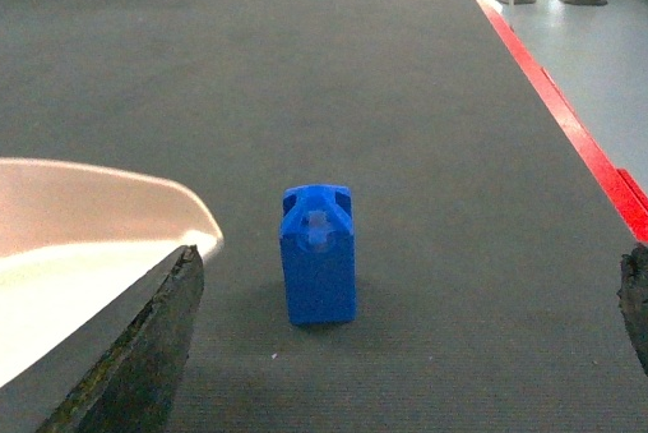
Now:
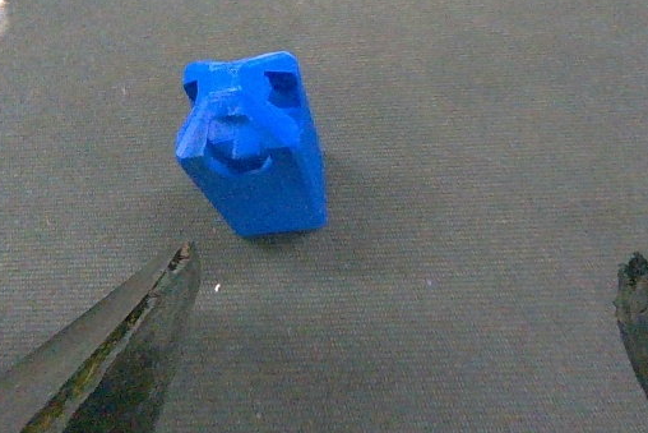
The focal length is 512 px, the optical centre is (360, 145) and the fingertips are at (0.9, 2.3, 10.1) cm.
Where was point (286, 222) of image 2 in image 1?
[329, 311]
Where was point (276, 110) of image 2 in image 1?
[341, 210]
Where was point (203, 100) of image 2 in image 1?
[301, 200]
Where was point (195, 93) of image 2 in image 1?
[290, 203]
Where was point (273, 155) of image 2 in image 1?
[338, 238]
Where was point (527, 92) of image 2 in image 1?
[495, 245]
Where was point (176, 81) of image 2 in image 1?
[247, 226]
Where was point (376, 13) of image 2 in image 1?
[389, 195]
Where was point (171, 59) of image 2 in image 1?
[245, 214]
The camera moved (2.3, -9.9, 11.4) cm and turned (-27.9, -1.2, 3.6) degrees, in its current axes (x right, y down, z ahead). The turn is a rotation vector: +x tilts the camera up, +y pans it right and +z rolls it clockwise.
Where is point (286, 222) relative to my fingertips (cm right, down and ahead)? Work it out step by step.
In image 1: (329, 311)
Lens distortion: small
With the camera's turn undone = (329, 311) rotated by (27.9, 1.2, -3.6) degrees = (343, 57)
Disparity in y = 57 − 222 = -165 px
Pixels from centre = 57 − 145 = -88 px
Depth = (focal length × move down − pixels from centre × move ahead) ÷ disparity = (512 × (-9.9) − (-88) × 11.4) ÷ (-165) = (-5068.8 − (-1003.2)) ÷ (-165) = -4065.6 ÷ (-165) = 24.6 cm
Right of the camera = (x − centre x) × depth ÷ focal length = (286 − 360) × 24.6 ÷ 512 = -3.6 cm
Down from the camera = (y − centre y) × depth ÷ focal length = (222 − 145) × 24.6 ÷ 512 = 3.7 cm
Offset = (right, down, depth) − fingertips = (-3.6, 3.7, 24.6) − (0.9, 2.3, 10.1) = (-4.5, 1.4, 14.5) cm
If I closed now, would that point be between the fingertips? no
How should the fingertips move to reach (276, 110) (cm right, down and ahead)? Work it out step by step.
In image 1: (341, 210)
Lens distortion: small
With the camera's turn undone = (341, 210) rotated by (27.9, 1.2, -3.6) degrees = (347, -47)
Disparity in y = -47 − 110 = -157 px
Pixels from centre = -47 − 145 = -192 px
Depth = (focal length × move down − pixels from centre × move ahead) ÷ disparity = (512 × (-9.9) − (-192) × 11.4) ÷ (-157) = (-5068.8 − (-2188.8)) ÷ (-157) = -2880 ÷ (-157) = 18.3 cm
Right of the camera = (x − centre x) × depth ÷ focal length = (276 − 360) × 18.3 ÷ 512 = -3.0 cm
Down from the camera = (y − centre y) × depth ÷ focal length = (110 − 145) × 18.3 ÷ 512 = -1.3 cm
Offset = (right, down, depth) − fingertips = (-3.0, -1.3, 18.3) − (0.9, 2.3, 10.1) = (-3.9, -3.6, 8.2) cm
If I closed now, would that point be between the fingertips? no
